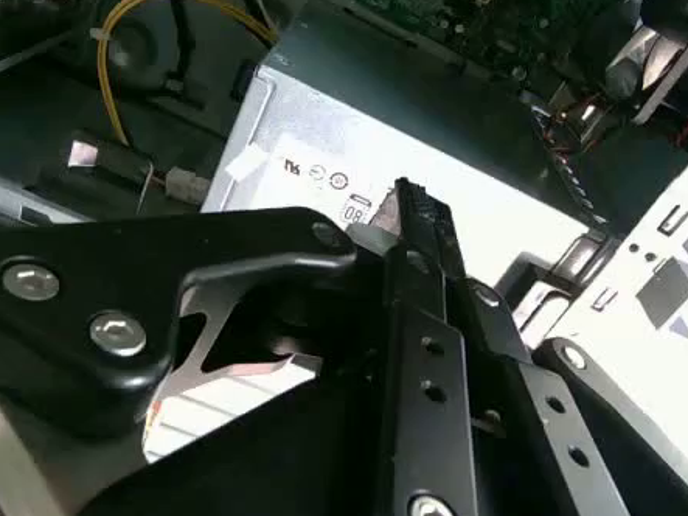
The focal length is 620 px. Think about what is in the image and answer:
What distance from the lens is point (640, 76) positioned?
0.23m

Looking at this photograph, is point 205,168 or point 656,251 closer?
point 656,251

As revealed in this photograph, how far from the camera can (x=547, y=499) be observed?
0.253ft

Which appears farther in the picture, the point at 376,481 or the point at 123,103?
the point at 123,103

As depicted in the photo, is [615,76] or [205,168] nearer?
[615,76]

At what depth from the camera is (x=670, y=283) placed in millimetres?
385

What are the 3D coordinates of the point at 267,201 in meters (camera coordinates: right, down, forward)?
(-0.028, -0.021, 0.227)

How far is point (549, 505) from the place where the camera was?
7.6cm

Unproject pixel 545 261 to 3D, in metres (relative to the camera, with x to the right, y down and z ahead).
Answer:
(0.077, 0.001, 0.230)

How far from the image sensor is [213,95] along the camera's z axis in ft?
1.20

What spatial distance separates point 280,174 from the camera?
221mm

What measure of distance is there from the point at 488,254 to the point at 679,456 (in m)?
0.14

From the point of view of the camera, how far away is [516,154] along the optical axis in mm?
254

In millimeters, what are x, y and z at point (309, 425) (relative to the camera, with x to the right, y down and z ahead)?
(-4, 22, 81)

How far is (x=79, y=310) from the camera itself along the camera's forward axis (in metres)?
0.08

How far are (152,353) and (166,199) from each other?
22.5cm

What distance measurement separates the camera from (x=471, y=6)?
0.32 metres

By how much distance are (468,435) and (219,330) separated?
0.149 ft

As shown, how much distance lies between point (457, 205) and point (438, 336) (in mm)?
131

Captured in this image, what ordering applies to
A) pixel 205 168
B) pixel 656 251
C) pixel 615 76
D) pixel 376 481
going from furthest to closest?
pixel 205 168 → pixel 615 76 → pixel 656 251 → pixel 376 481

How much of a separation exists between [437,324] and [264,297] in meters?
0.03

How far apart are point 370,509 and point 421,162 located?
16.2cm

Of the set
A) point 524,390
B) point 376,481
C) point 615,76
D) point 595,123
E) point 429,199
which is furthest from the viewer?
point 595,123
